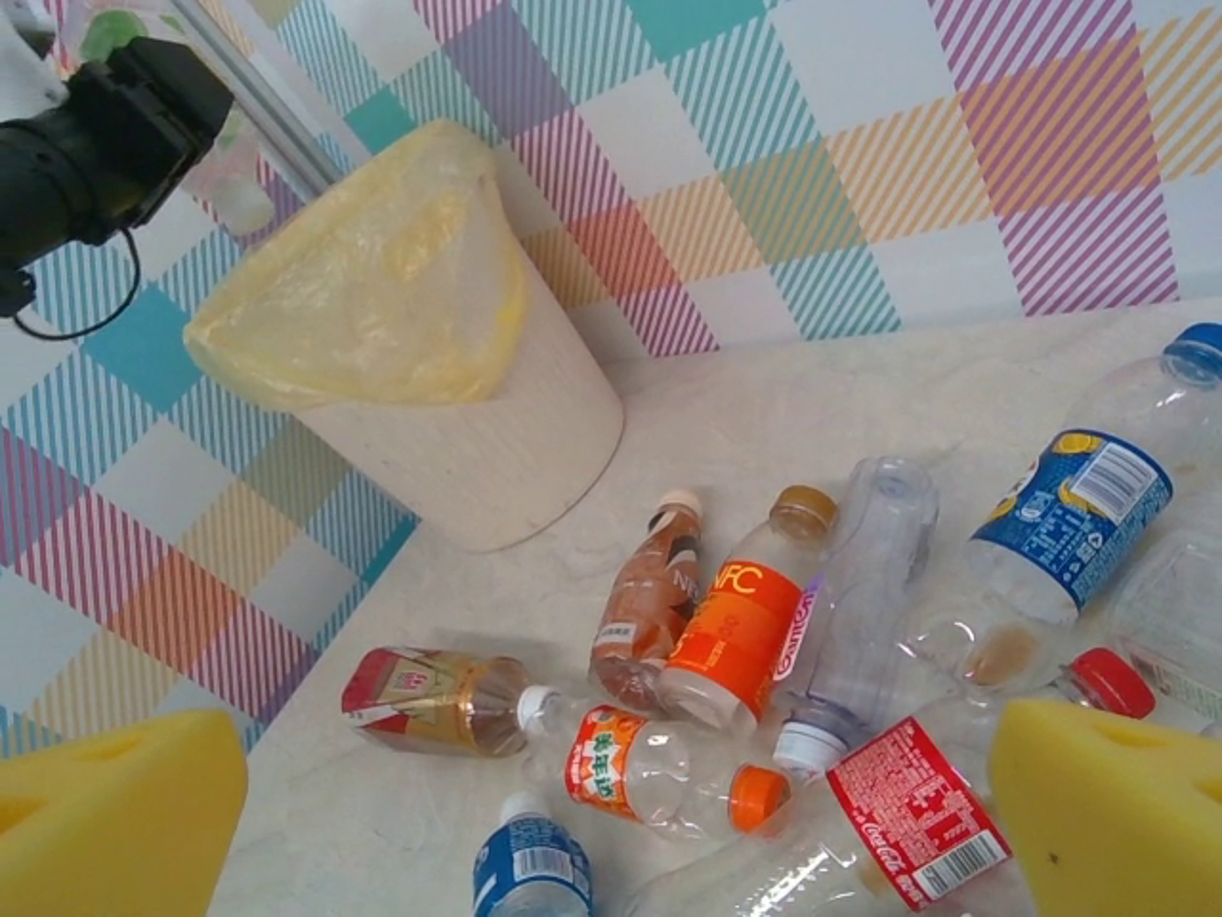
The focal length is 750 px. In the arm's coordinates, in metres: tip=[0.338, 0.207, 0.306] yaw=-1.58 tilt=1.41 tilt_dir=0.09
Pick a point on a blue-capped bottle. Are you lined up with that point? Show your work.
Blue-capped bottle: at (1138, 440)
Where the gripper would land if lowered straight down: below the image
Error right in the image: about 0.156 m
Error up in the image: about 0.247 m
Image right, in the arm's axes = (cos(yaw), sin(yaw)) = (cos(-1.58), sin(-1.58)) = (-0.009, -1.000)
Image up, in the arm's axes = (-sin(yaw), cos(yaw)) = (1.000, -0.009)
Move = error right * image right + error up * image up = 0.156 * (-0.009, -1.000) + 0.247 * (1.000, -0.009) = (0.246, -0.158) m
Goal = tip + move = (0.338, 0.207) + (0.246, -0.158) = (0.584, 0.049) m
Length of the move = sqrt(0.246^2 + (-0.158)^2) = 0.292 m
Lined up (within 0.02 m)? 0.292 >= 0.02, so no
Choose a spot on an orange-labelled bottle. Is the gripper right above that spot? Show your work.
Orange-labelled bottle: at (715, 679)
Where the gripper would land if lowered straight down: below the image
Error right in the image: about -0.076 m
Error up in the image: about 0.187 m
Image right, in the arm's axes = (cos(yaw), sin(yaw)) = (cos(-1.58), sin(-1.58)) = (-0.009, -1.000)
Image up, in the arm's axes = (-sin(yaw), cos(yaw)) = (1.000, -0.009)
Move = error right * image right + error up * image up = -0.076 * (-0.009, -1.000) + 0.187 * (1.000, -0.009) = (0.188, 0.074) m
Goal = tip + move = (0.338, 0.207) + (0.188, 0.074) = (0.526, 0.281) m
Length of the move = sqrt(0.188^2 + 0.074^2) = 0.202 m
Lined up (within 0.02 m)? 0.202 >= 0.02, so no
